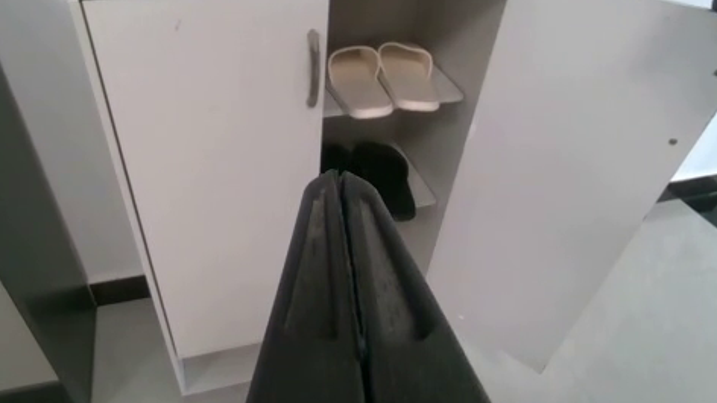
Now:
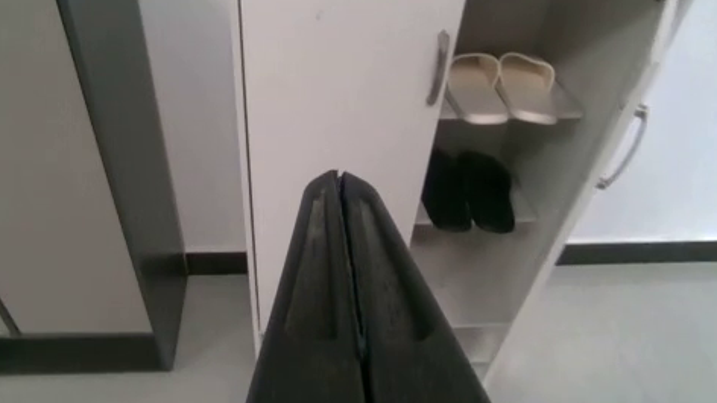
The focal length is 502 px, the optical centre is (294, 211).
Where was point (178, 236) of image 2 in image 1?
[77, 267]
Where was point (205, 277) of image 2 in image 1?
[117, 305]
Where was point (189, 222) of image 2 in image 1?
[86, 250]
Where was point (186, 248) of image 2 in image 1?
[88, 279]
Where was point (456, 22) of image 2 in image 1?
[324, 19]
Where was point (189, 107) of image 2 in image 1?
[64, 130]
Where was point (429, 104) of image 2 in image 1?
[309, 105]
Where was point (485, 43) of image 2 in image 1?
[363, 34]
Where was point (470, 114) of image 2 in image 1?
[355, 109]
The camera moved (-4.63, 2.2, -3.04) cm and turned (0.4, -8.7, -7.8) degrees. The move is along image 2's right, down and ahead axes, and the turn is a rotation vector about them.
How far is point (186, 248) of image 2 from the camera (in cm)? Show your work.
Match in image 1: (88, 279)
Lens distortion: small
Corrected for the turn = (88, 279) rotated by (-0.4, 8.7, 7.8) degrees = (165, 257)
Parallax in x = 165 − 186 = -21 px
Pixels from centre = 165 − 294 = -129 px
Depth = (focal length × move right − pixels from centre × move ahead) / parallax = (502 × (-4.63) − (-129) × (-3.04)) / (-21) = (-2324.26 − 392.16) / (-21) = -2716.42 / (-21) = 129.4 cm
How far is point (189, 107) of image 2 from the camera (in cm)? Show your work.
Match in image 1: (64, 130)
Lens distortion: small
Corrected for the turn = (64, 130) rotated by (-0.4, 8.7, 7.8) degrees = (163, 114)
Parallax in x = 163 − 189 = -26 px
Pixels from centre = 163 − 294 = -131 px
Depth = (focal length × move right − pixels from centre × move ahead) / parallax = (502 × (-4.63) − (-131) × (-3.04)) / (-26) = (-2324.26 − 398.24) / (-26) = -2722.5 / (-26) = 104.7 cm
